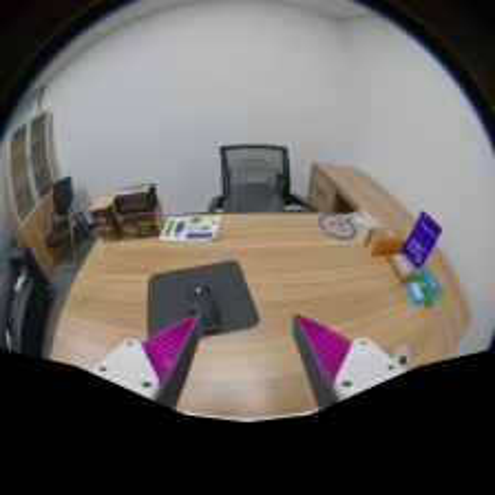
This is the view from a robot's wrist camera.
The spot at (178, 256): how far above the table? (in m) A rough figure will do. ~0.00 m.
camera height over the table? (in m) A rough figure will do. ~0.39 m.
